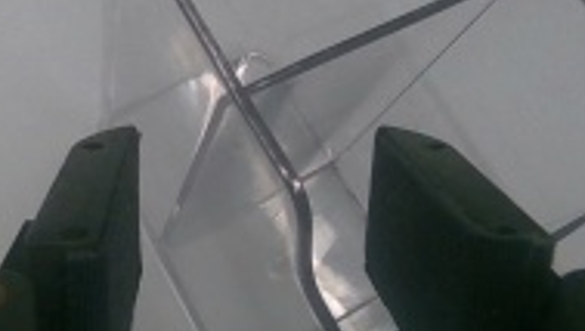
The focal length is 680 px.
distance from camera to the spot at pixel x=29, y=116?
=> About 18.5 cm from the camera.
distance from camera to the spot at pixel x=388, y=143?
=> About 9.5 cm from the camera.
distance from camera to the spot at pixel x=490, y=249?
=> About 7.5 cm from the camera.
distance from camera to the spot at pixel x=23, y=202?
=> About 17.7 cm from the camera.
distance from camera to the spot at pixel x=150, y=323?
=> About 17.7 cm from the camera.
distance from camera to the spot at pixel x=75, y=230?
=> About 7.0 cm from the camera.
